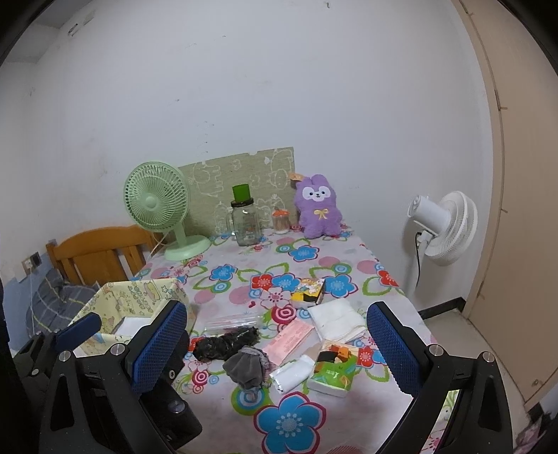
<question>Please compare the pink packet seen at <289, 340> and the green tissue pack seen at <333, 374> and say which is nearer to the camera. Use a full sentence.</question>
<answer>Comparing the pink packet seen at <289, 340> and the green tissue pack seen at <333, 374>, the smaller distance from the camera belongs to the green tissue pack.</answer>
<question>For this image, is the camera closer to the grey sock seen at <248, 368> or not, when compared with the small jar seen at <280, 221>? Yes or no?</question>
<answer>yes</answer>
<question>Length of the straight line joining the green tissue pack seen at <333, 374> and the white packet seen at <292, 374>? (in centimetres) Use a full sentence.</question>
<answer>Between the green tissue pack seen at <333, 374> and the white packet seen at <292, 374>, the distance is 5.5 centimetres.</answer>
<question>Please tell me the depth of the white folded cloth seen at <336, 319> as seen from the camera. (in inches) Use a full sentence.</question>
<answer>Seen from the camera, the white folded cloth seen at <336, 319> lies at a depth of 12.2 inches.</answer>
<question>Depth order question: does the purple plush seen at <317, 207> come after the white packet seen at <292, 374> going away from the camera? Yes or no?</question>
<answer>yes</answer>
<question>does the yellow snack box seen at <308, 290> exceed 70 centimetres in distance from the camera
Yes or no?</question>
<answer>no</answer>
